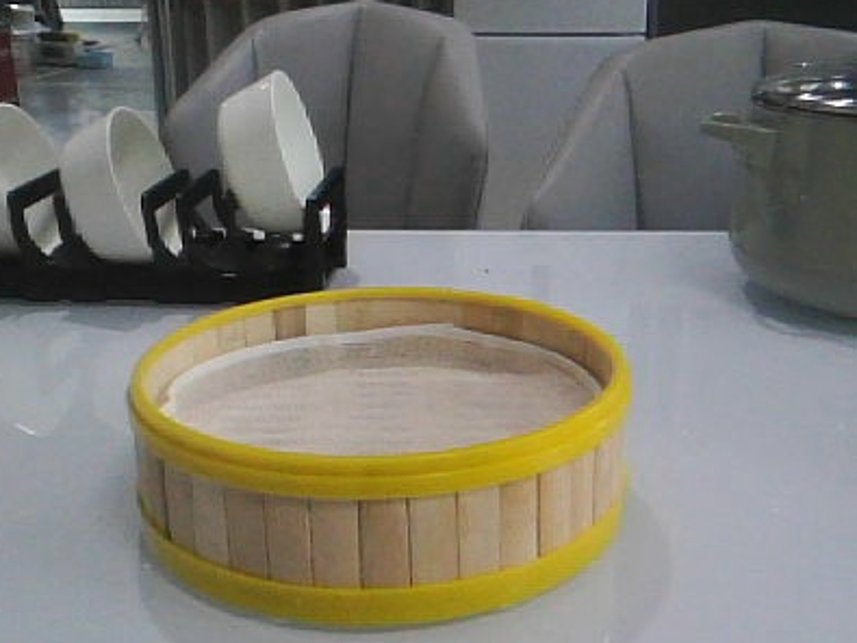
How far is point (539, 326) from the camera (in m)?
0.545
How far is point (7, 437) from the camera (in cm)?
56.9
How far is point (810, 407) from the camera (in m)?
0.598
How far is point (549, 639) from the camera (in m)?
0.400
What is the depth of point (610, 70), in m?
1.107
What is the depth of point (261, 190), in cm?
73.0
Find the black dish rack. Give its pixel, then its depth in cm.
(192, 261), 75.4 cm
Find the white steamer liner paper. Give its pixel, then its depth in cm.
(374, 389), 54.6 cm
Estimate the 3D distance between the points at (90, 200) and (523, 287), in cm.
32.2
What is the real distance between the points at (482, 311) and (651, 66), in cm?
64.7
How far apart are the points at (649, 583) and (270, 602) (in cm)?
15.2
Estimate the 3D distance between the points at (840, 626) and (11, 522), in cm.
35.8
